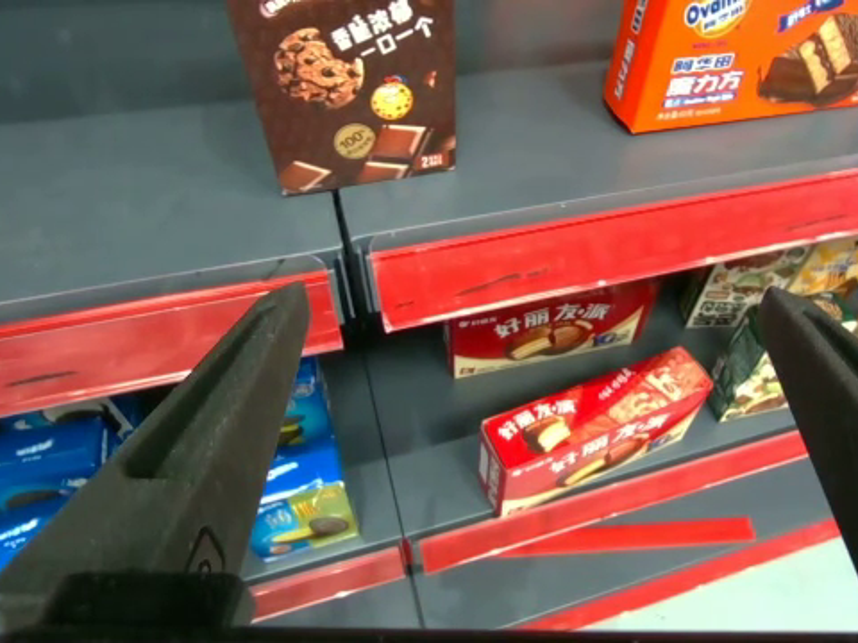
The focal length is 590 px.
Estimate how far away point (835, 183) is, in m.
0.314
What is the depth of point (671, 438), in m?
0.666
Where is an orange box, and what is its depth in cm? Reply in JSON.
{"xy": [723, 61], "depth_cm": 30.2}
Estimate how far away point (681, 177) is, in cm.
29.7
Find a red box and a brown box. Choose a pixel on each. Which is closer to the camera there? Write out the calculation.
Red box: pixel (603, 422), depth ≈ 56.0 cm
Brown box: pixel (349, 59), depth ≈ 23.2 cm
Depths: 23.2 < 56.0
Closer: brown box
